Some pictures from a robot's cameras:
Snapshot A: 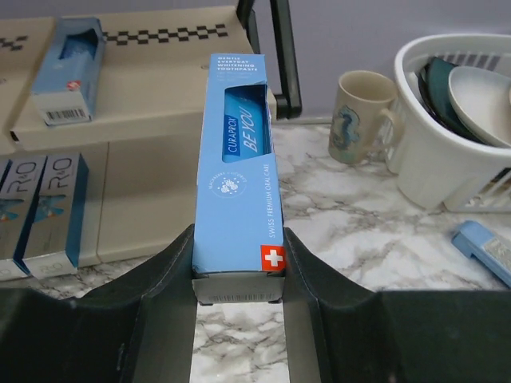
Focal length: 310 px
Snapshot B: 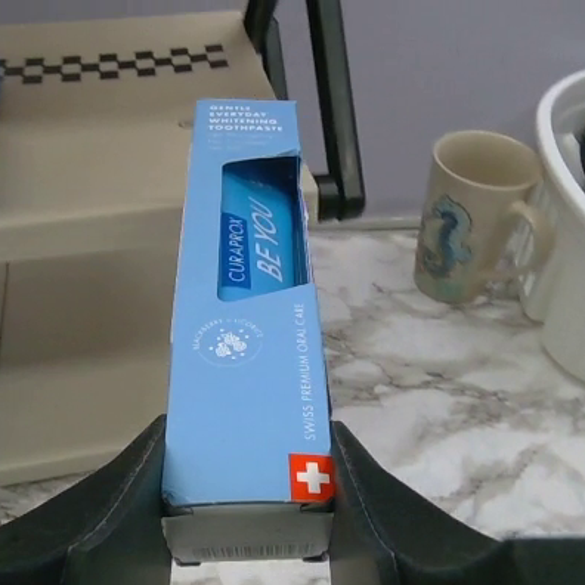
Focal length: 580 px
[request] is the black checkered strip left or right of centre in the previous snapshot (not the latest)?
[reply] left
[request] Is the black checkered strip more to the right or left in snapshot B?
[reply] left
